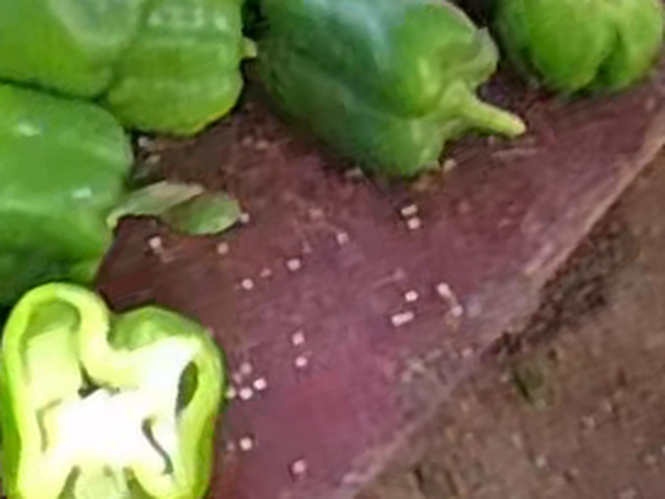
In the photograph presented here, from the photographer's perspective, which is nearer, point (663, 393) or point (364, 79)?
point (364, 79)

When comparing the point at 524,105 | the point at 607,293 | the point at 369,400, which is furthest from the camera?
the point at 607,293

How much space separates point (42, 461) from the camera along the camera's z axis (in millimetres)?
557

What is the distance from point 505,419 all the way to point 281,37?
1.317 feet

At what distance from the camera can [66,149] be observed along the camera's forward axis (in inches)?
24.64

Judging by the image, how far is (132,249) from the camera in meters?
0.697

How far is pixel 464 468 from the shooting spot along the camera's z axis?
0.988 m

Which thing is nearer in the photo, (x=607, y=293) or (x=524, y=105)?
(x=524, y=105)

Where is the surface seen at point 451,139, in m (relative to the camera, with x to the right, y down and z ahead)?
(0.060, -0.056, 0.742)

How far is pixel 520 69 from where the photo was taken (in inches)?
30.37

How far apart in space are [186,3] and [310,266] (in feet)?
0.469

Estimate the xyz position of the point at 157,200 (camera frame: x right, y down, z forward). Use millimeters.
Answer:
(-86, -24, 712)

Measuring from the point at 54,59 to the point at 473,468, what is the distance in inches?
19.12

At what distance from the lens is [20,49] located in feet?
2.003

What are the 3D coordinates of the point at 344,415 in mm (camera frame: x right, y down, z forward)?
(5, 72, 635)

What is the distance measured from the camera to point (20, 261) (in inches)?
24.17

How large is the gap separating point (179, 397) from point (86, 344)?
44 mm

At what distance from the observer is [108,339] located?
589 mm

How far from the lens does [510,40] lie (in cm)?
76.9

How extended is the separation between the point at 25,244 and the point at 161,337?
0.240 ft

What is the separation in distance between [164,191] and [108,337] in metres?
0.136

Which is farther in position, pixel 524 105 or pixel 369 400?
pixel 524 105

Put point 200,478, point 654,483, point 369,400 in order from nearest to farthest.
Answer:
point 200,478 → point 369,400 → point 654,483
